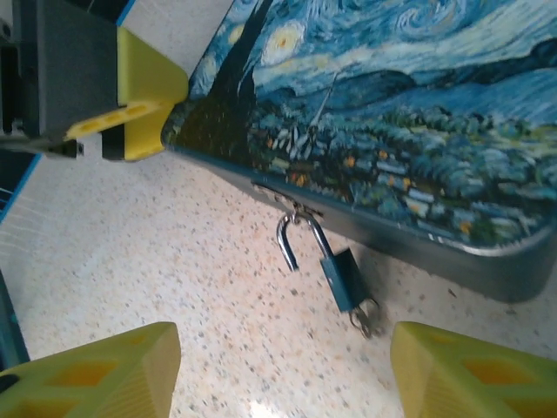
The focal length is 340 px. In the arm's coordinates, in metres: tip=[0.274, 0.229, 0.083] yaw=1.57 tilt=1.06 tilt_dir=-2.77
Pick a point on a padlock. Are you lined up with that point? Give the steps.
Padlock: at (351, 292)
Going straight down, the gripper lands at: (378, 359)
Gap right in the picture ≈ 0.000 m
Gap up in the picture ≈ 0.024 m
Picture right, in the arm's axes = (cos(yaw), sin(yaw)) = (cos(1.57), sin(1.57)) = (0.001, 1.000)
Picture up, in the arm's axes = (-sin(yaw), cos(yaw)) = (-1.000, 0.001)
Move = gap right × picture right + gap up × picture up = 0.000 × (0.001, 1.000) + 0.024 × (-1.000, 0.001) = (-0.024, 0.000) m
Target = tip + move = (0.274, 0.229) + (-0.024, 0.000) = (0.250, 0.229) m
Length of the move = √((-0.024)² + 0.000²) = 0.024 m
Lined up (within 0.02 m)? 0.024 ≥ 0.02, so no
